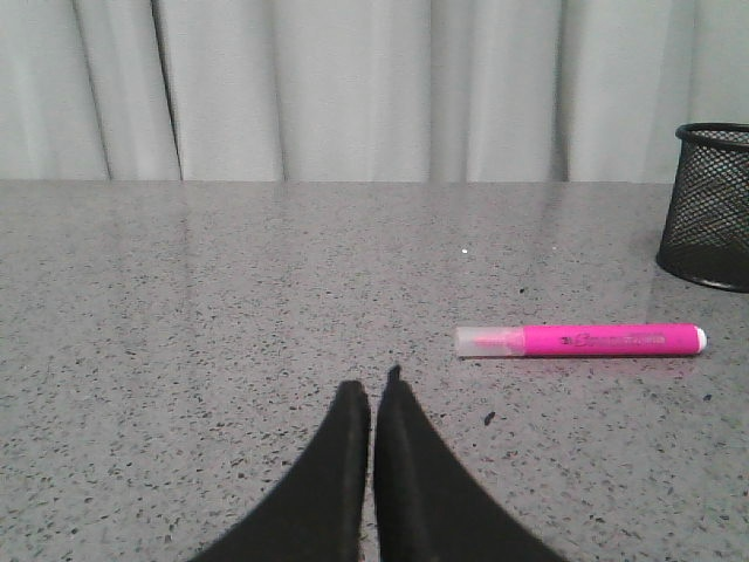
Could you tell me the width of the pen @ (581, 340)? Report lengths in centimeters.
Around 1.6 centimeters.
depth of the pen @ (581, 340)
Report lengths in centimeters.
Around 30.2 centimeters.
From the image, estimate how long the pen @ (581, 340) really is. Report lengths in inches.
Around 5.2 inches.
